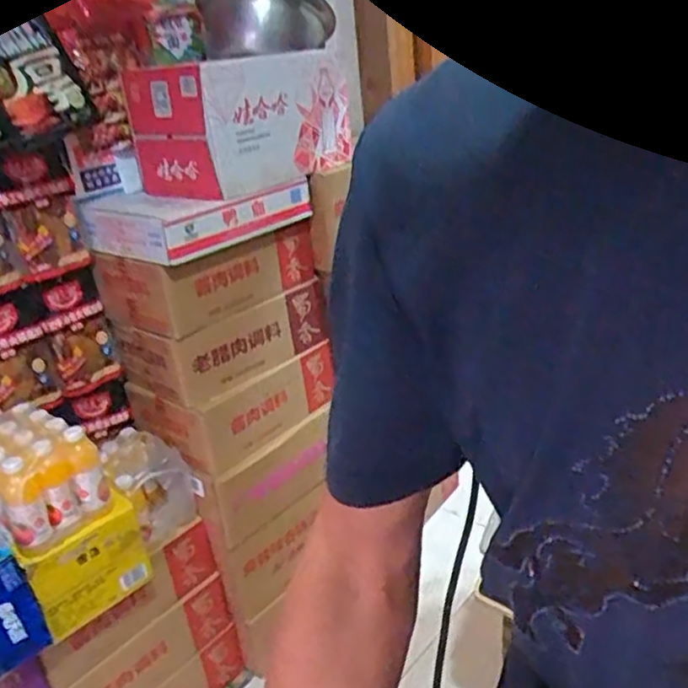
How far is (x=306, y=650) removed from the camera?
41.1cm

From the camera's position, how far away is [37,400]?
1.217 meters

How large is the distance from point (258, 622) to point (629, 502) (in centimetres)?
132.9

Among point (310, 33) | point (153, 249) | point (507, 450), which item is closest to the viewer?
point (507, 450)

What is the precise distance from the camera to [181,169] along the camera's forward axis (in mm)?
1237

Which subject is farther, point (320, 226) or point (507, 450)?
point (320, 226)

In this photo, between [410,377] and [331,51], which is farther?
[331,51]

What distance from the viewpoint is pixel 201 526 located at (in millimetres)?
1363

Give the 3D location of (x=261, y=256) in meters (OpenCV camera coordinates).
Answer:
(-0.162, -0.172, 1.329)

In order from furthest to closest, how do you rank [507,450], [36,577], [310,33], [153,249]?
[310,33] → [153,249] → [36,577] → [507,450]

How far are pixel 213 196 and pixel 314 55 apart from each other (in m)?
0.359

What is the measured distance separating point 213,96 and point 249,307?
0.395 meters

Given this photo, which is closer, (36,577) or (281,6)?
(36,577)

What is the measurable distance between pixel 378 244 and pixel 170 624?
1.245 meters

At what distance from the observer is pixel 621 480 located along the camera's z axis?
0.255 m

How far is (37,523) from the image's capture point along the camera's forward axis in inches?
41.20

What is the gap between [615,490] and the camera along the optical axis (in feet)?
0.844

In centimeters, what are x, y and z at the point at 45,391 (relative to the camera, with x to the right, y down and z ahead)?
(-54.8, 8.7, 123.7)

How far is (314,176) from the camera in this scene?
4.475ft

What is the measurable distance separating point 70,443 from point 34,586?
22.5 cm

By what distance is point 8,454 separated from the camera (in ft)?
3.460

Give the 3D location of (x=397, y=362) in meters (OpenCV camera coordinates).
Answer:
(0.026, 0.009, 0.332)

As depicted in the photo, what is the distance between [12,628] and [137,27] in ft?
3.481
